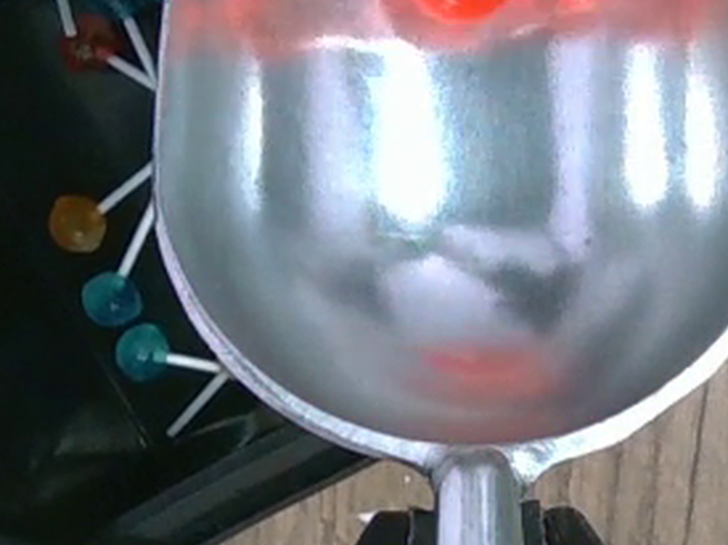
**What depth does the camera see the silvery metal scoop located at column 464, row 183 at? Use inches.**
approx. 4.1 inches

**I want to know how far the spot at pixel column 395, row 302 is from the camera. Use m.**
approx. 0.102 meters

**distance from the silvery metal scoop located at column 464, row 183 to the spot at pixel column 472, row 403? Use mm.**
approx. 24 millimeters

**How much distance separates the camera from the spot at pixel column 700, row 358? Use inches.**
approx. 3.5 inches

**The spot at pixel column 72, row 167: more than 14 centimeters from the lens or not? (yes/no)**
yes

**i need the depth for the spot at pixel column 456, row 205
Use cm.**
approx. 10.4 centimeters

